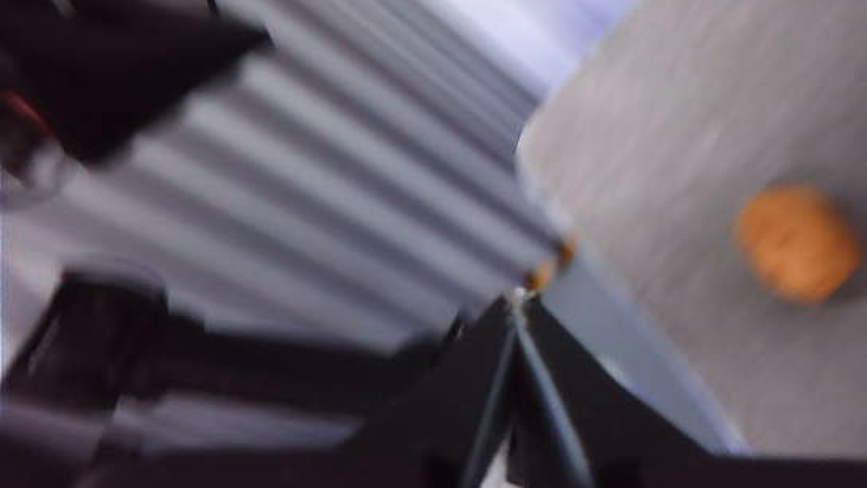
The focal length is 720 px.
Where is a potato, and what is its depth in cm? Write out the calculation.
Position in the image: (797, 243)
Edges: (752, 197), (842, 286)
Span in pixels = √((842 - 752)² + (286 - 197)²) = 127 px
Real span ≈ 8.0 cm
Depth = focal length · real span / span in pixels = 720 · 8.0 / 127 = 45.4 cm
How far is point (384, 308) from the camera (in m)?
1.689
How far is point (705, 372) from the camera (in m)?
0.511
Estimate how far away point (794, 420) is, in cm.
44.9
